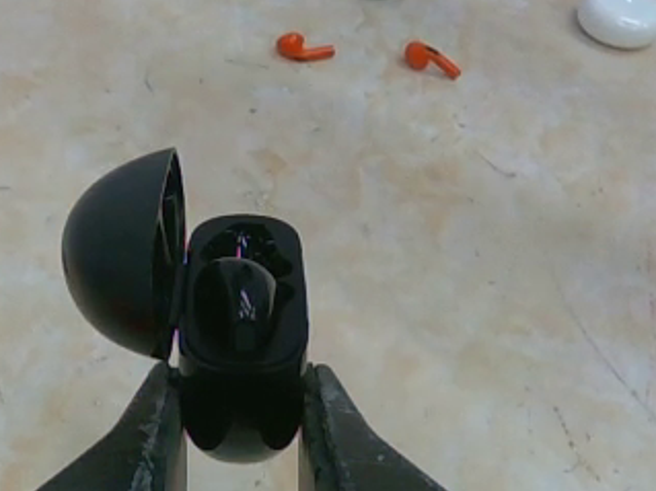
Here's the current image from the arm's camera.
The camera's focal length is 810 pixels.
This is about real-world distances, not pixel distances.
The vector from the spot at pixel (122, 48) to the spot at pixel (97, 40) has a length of 0.6 in.
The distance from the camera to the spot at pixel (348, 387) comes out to 12.5 in.
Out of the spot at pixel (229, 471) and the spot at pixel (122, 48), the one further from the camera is the spot at pixel (122, 48).
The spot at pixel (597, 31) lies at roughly 19.5 in from the camera.
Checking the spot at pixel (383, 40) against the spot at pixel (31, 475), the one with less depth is the spot at pixel (31, 475).
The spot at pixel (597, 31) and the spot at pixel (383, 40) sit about 5.1 in from each other.
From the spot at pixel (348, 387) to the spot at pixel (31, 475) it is 4.9 in.
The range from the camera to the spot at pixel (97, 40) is 17.3 in.
